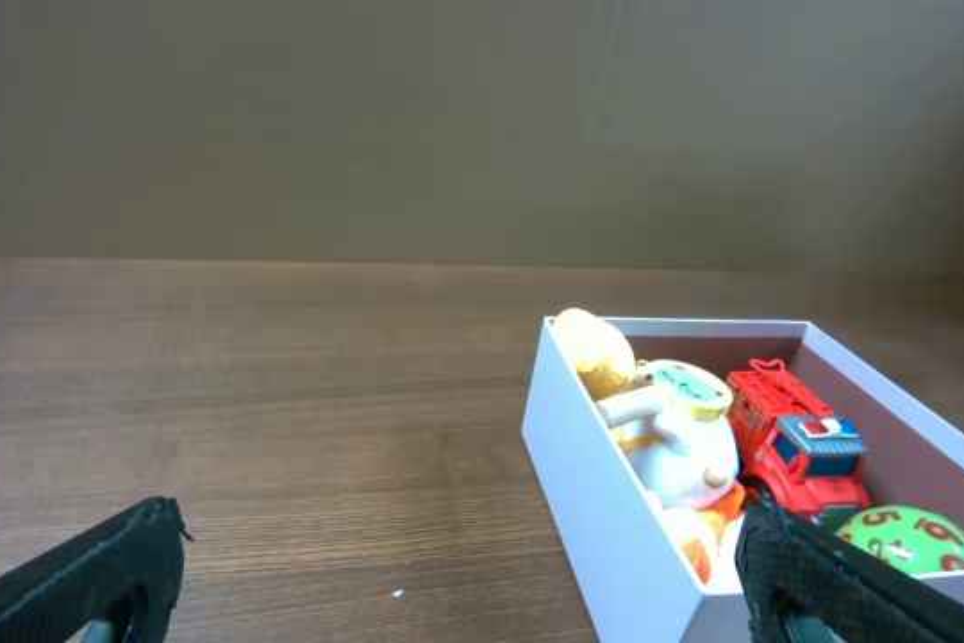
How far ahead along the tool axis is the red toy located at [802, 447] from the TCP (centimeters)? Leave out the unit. 17.7
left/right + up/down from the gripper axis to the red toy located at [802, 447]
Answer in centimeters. 18.1 to the right, 12.4 down
